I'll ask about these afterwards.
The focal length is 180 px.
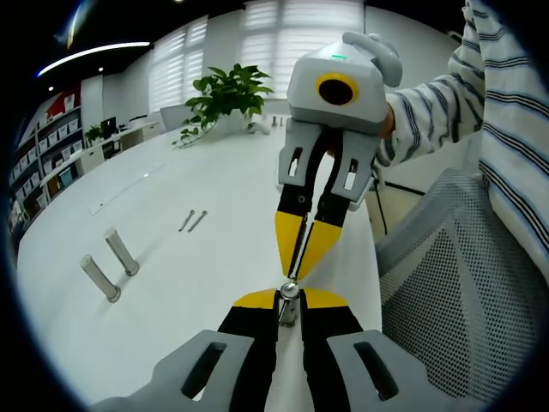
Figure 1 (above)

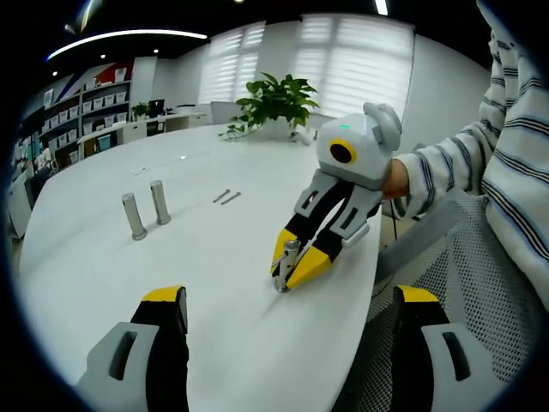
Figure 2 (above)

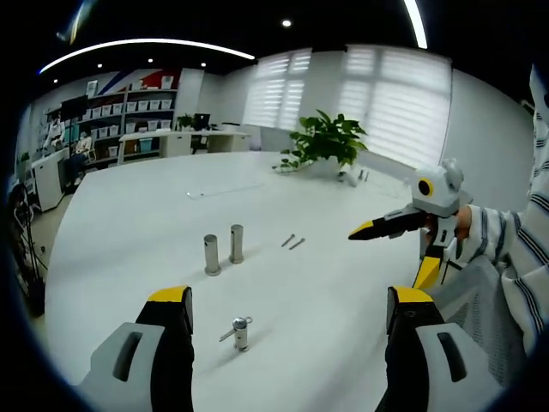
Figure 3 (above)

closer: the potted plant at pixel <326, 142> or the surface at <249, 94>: potted plant at pixel <326, 142>
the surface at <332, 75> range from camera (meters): 2.275
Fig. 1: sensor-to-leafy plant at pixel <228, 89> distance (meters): 0.590
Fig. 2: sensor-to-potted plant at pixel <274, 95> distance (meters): 0.709
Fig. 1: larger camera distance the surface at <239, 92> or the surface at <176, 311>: surface at <239, 92>
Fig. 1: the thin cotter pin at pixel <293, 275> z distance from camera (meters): 0.134
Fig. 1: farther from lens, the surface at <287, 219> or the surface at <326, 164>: surface at <326, 164>
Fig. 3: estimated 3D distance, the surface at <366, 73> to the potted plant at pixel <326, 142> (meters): 2.209
